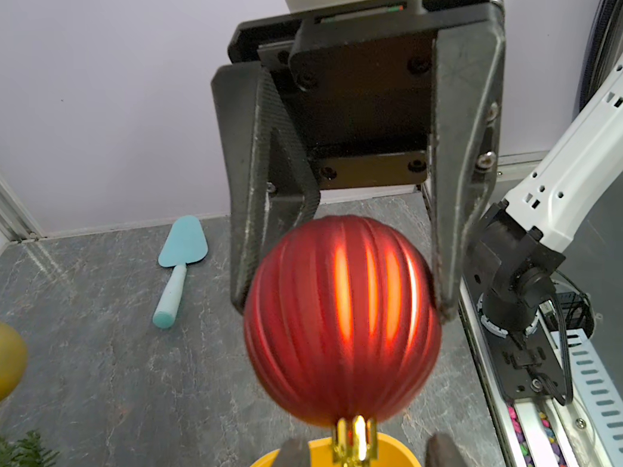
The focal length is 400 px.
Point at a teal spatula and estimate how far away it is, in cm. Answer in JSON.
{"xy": [184, 247], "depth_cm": 61.9}
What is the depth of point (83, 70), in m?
0.57
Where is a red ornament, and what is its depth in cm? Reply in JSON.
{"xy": [339, 321], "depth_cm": 8.7}
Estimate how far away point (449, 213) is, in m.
0.10
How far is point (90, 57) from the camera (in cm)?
56.0
